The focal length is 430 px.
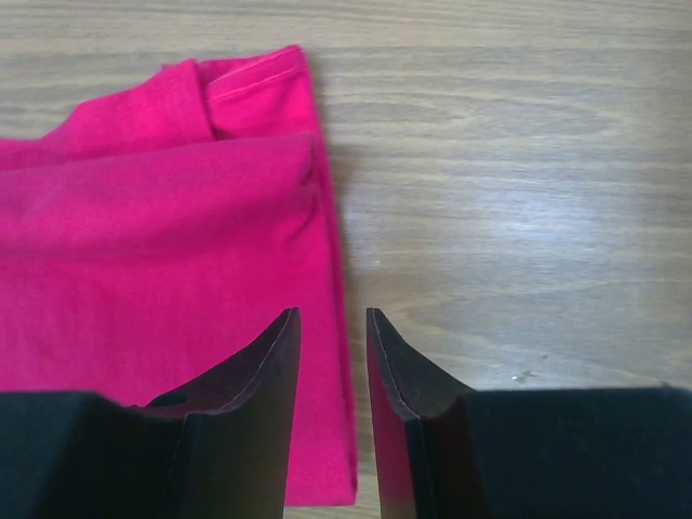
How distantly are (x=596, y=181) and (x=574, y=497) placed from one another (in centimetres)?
19.9

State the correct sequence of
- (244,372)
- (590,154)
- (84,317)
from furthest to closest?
(84,317) → (590,154) → (244,372)

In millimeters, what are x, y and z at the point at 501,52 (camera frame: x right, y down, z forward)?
(70, -96, 193)

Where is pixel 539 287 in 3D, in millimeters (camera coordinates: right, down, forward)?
(91, 12, 202)

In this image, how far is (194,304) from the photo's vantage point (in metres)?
0.207

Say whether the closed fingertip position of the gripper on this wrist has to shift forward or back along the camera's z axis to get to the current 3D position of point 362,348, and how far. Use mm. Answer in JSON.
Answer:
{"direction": "forward", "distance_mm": 68}

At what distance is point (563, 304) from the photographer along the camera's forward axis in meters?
0.202

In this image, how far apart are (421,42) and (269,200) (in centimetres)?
10.6

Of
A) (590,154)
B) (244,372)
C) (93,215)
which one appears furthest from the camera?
(590,154)

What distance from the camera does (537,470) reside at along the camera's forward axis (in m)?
0.030

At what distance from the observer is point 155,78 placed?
0.198 metres

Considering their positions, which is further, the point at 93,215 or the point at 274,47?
the point at 274,47

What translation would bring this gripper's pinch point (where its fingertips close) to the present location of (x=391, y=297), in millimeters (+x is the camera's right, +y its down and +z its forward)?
(28, -2, 65)

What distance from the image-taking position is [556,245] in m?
0.199

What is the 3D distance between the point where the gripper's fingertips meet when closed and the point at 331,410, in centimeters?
7.6

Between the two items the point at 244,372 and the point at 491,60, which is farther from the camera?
the point at 491,60

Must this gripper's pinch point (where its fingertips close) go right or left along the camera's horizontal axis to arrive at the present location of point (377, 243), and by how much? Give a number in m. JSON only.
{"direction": "right", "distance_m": 0.020}

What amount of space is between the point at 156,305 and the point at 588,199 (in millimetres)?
213

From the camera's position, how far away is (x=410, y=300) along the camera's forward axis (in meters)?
0.212

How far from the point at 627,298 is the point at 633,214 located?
39mm

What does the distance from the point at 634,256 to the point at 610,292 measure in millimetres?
19

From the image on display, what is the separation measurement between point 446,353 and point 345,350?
1.99 inches

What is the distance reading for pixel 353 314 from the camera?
0.217 meters

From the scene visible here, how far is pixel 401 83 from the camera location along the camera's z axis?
201mm

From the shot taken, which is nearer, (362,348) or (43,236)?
(43,236)

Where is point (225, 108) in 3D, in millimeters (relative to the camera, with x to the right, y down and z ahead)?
(-56, -70, 192)

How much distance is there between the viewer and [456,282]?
8.19 inches
